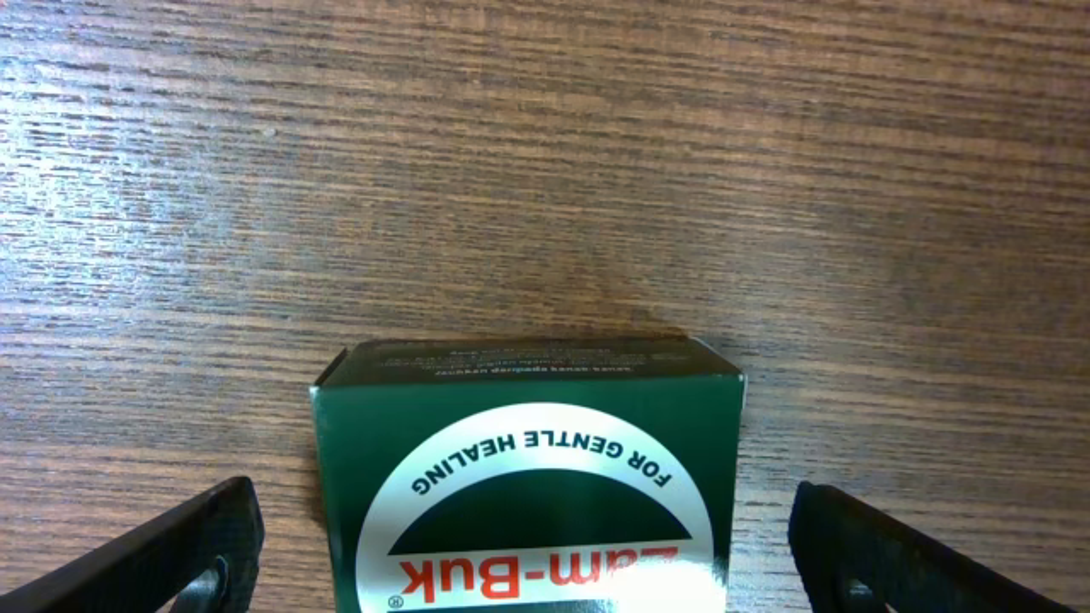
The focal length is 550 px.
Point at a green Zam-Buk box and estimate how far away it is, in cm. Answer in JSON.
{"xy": [528, 458], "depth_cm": 8.2}
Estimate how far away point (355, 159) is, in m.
0.10
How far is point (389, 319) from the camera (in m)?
0.10
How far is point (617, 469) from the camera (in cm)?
8.3
